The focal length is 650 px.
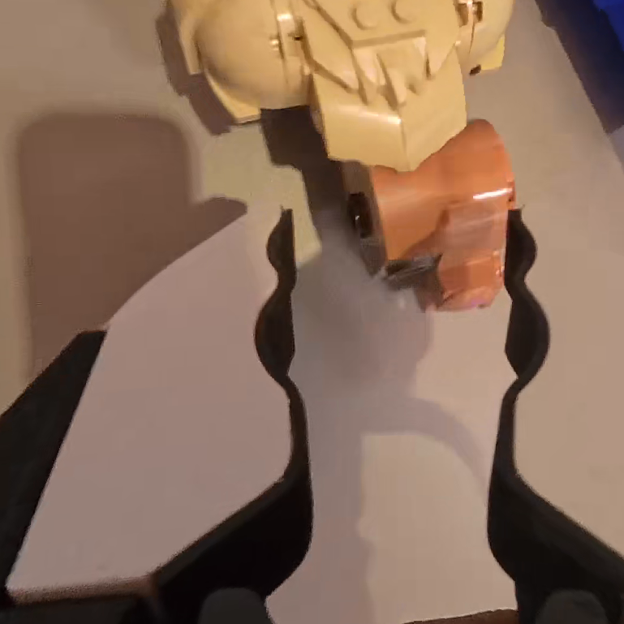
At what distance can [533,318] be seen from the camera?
94 mm

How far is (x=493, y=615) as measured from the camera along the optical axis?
0.799 feet

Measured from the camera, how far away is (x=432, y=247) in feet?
0.498

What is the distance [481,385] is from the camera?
229 mm

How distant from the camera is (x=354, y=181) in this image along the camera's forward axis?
164mm

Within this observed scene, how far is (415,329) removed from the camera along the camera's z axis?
0.223 metres

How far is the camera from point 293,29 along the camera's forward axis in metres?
0.129
